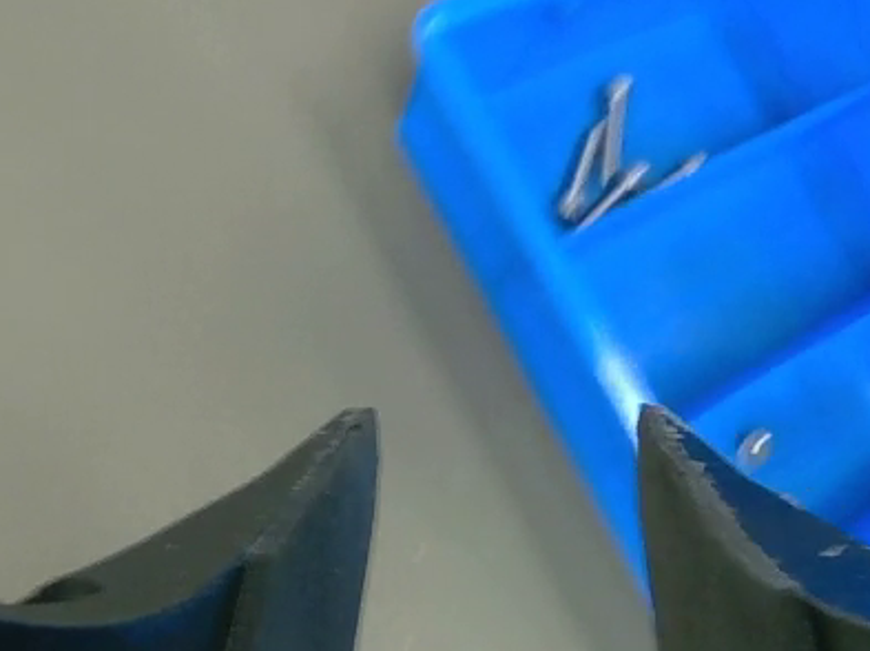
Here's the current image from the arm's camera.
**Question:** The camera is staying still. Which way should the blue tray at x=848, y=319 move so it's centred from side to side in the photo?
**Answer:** left

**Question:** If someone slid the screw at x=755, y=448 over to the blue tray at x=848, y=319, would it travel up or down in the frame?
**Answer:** up

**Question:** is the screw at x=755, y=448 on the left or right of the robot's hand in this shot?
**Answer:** right

